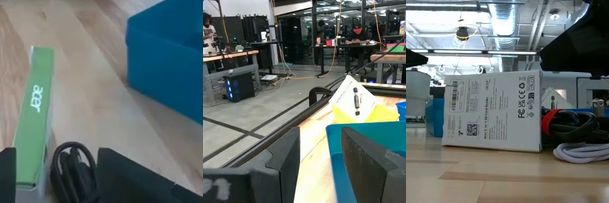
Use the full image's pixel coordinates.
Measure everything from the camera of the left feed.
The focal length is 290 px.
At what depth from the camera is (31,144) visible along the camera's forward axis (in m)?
0.132

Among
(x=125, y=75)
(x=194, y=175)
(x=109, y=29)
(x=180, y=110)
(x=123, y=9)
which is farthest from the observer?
(x=123, y=9)

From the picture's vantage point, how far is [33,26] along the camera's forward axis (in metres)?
0.411

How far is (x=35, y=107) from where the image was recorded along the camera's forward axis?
0.500 feet

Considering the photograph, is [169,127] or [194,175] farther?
[169,127]

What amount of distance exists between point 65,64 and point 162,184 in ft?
0.904

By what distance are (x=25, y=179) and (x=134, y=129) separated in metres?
0.165

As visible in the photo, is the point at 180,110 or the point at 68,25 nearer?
the point at 180,110

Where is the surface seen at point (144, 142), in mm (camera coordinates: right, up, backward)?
(35, -35, -261)

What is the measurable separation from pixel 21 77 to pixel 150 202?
266 millimetres

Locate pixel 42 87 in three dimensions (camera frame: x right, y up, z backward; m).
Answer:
(-0.034, 0.008, -0.166)

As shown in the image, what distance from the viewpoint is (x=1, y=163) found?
3.31 inches

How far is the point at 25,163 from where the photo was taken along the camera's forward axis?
0.123 m

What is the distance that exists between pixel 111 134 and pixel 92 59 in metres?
0.122

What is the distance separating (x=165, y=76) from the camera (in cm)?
28.1

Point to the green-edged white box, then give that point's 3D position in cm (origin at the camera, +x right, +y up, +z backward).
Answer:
[34,116], at (-3.5, -0.8, -14.7)

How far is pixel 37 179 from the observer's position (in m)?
0.119

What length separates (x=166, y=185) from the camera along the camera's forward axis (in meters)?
0.080

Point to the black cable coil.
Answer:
(73,173)
